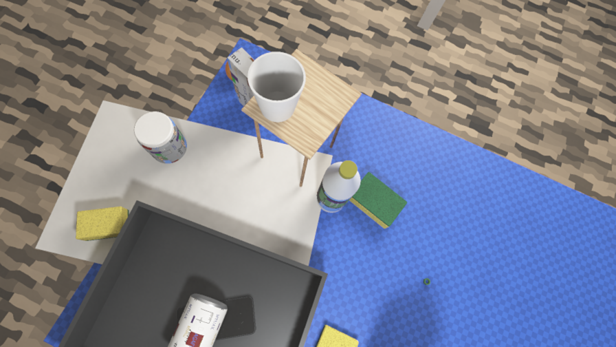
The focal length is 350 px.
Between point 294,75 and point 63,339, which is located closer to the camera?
point 294,75

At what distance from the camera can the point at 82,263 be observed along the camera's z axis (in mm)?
1573

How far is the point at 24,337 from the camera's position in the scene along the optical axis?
1.472m

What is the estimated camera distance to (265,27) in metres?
2.009

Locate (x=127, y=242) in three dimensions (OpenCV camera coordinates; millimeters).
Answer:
(-357, 135, 688)

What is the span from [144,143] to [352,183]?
1.352ft

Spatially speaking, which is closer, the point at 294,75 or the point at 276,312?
the point at 294,75

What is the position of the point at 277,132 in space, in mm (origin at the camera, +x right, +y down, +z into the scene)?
(-49, -66, 562)

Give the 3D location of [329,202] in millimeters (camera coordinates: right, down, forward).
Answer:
(43, 57, 690)

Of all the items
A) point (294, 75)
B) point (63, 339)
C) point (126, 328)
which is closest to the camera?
point (294, 75)

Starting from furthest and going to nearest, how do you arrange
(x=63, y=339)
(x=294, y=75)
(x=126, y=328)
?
1. (x=126, y=328)
2. (x=63, y=339)
3. (x=294, y=75)

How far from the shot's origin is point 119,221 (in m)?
0.704

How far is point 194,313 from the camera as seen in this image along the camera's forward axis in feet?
2.042

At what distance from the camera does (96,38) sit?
1.911 m

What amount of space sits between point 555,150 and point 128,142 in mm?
2097

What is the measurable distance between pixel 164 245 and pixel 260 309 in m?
0.240

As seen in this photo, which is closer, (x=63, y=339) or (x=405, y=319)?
(x=63, y=339)

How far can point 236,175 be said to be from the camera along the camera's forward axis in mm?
787

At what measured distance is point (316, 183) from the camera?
2.609ft

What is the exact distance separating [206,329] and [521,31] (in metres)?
2.419

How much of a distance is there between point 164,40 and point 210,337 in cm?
178.1

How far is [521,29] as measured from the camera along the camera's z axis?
7.024 ft

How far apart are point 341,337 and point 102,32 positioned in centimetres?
205.0
